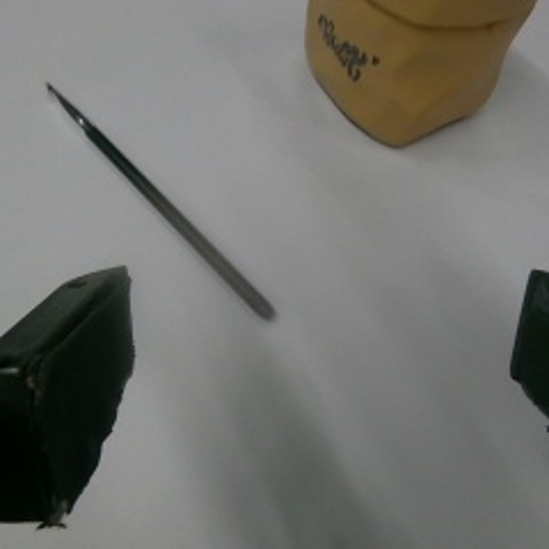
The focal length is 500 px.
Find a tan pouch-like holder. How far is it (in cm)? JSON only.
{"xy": [403, 53], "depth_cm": 17.1}
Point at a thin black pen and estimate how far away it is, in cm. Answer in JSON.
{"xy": [152, 193], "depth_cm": 19.8}
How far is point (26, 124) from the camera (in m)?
0.217
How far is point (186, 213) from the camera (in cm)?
19.6
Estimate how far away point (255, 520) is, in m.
0.146
